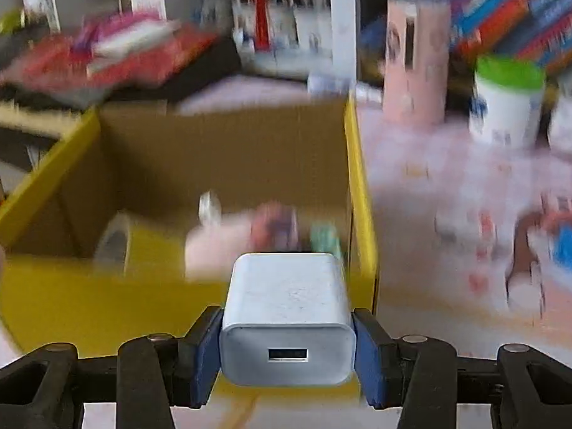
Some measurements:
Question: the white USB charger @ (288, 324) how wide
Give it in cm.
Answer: Somewhere near 3.4 cm.

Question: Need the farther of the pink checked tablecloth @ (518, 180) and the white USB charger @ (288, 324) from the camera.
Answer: The pink checked tablecloth is further.

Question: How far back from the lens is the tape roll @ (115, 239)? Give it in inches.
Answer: Maybe 12.1 in.

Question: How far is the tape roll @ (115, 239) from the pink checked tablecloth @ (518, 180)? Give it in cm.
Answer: It's about 42.2 cm.

